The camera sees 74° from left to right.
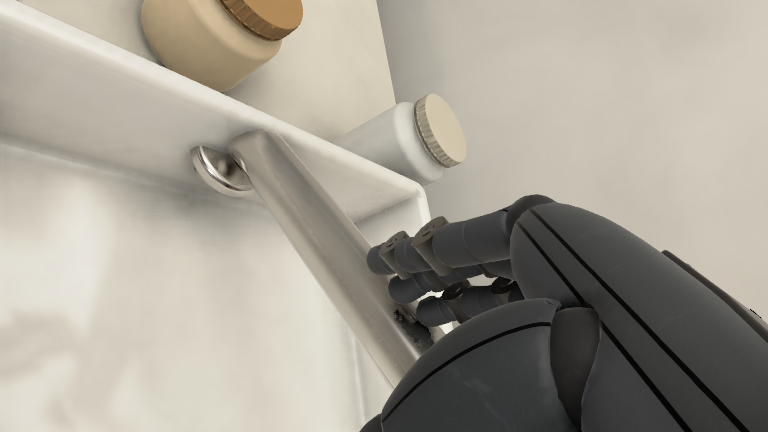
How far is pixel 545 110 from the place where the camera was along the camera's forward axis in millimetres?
655

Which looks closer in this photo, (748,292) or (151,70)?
(151,70)

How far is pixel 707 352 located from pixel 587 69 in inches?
25.19

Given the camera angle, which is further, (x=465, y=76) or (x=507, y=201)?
(x=465, y=76)

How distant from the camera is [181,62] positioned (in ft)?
1.218

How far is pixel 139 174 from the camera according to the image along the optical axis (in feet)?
0.992

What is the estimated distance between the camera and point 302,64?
0.528 m

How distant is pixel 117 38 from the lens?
356 millimetres

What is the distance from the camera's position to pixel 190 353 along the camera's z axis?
29.2 centimetres

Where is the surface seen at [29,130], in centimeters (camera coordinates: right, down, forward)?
(-17.4, -4.2, 24.9)

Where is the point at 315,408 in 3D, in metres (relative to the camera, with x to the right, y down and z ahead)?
(-0.048, 0.134, 0.352)

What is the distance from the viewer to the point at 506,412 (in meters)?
0.075

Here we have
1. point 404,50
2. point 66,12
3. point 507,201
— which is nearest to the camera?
point 66,12

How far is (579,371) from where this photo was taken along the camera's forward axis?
7.3cm

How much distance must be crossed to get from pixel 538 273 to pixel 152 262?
10.11 inches

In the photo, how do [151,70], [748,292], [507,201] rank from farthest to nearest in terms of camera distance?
[507,201] > [748,292] > [151,70]

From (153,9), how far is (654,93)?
0.519m

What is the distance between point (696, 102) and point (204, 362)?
0.551 metres

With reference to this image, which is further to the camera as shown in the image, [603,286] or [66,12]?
[66,12]

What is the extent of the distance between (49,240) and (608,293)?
267 mm

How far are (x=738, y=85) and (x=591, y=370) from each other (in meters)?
0.591

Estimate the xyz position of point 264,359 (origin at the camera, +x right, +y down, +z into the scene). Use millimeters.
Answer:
(-78, 94, 332)

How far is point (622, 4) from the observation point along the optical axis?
62.1cm
